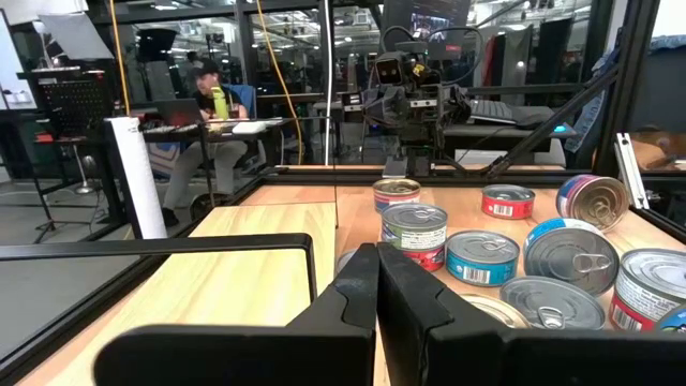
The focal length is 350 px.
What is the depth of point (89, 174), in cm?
292.8
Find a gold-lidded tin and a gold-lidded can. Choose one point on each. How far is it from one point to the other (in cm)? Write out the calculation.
Gold-lidded tin: at (397, 191), depth ≈ 61.0 cm
Gold-lidded can: at (508, 310), depth ≈ 30.0 cm
Offset across the image ≈ 11.9 cm
Depth offset = 61.0 − 30.0 = 31.0 cm
Distance = √(offset across the image² + depth offset²) = √(11.9² + 31.0²) = 33.2 cm
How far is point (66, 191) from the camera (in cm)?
309.8
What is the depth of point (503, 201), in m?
0.571
